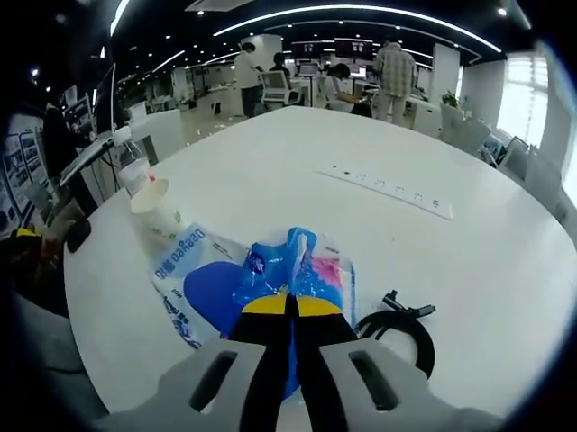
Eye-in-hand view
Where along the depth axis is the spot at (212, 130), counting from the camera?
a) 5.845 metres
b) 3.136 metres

b)

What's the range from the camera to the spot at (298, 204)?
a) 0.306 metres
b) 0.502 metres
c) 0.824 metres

a)

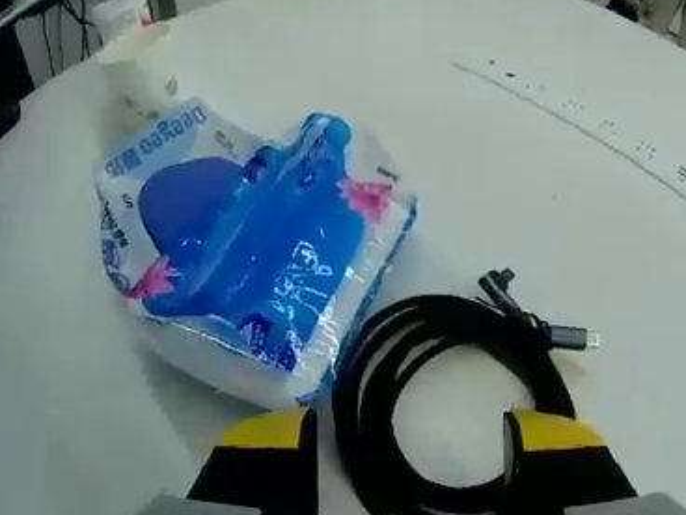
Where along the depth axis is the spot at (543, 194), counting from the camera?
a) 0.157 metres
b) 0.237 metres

b)

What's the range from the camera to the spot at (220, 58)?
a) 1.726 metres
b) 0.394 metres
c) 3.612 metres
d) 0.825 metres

b)

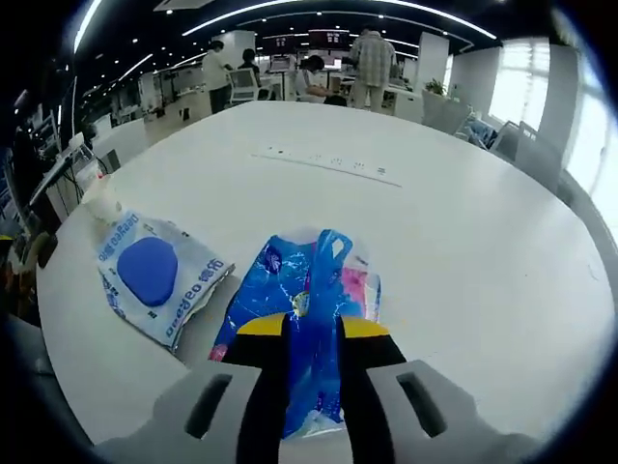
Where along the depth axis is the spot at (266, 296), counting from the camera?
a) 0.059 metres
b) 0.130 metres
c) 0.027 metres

b)

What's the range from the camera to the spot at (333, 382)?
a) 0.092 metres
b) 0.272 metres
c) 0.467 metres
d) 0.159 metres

a)

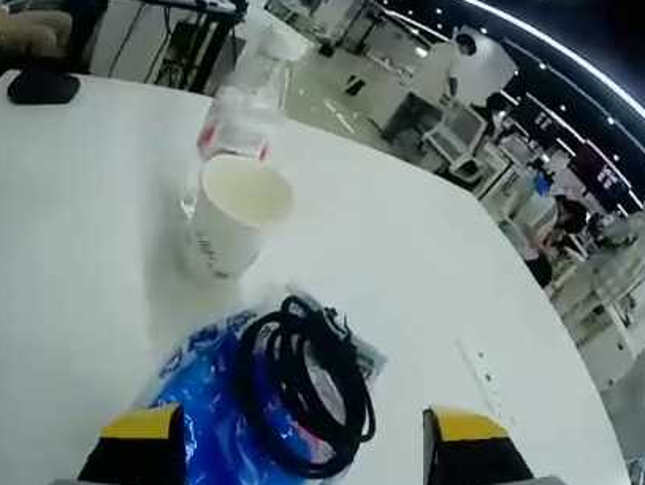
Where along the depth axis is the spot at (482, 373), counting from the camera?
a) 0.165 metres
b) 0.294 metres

b)

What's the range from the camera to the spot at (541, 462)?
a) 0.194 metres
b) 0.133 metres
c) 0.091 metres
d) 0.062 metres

a)

